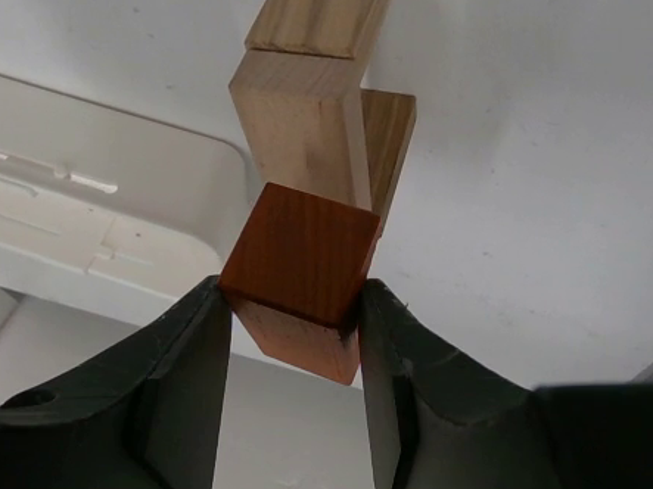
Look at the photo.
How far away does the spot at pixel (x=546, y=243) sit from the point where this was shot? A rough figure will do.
0.29 m
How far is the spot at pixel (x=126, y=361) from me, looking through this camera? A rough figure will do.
0.09 m
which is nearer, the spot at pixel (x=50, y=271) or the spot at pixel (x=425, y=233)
The spot at pixel (x=425, y=233)
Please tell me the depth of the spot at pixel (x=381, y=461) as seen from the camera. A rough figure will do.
0.10 m
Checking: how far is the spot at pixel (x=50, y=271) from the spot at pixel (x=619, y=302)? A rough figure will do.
0.52 m
